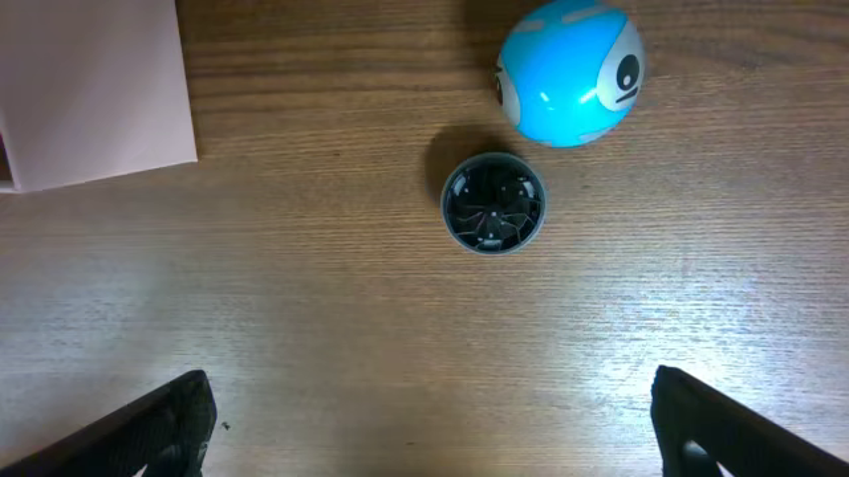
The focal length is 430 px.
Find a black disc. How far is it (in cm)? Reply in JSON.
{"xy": [494, 194], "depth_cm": 21.0}
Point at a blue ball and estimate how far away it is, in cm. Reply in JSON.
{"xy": [571, 72], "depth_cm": 16.3}
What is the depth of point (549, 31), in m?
0.165
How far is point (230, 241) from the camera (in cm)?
26.4
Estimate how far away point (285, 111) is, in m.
0.237
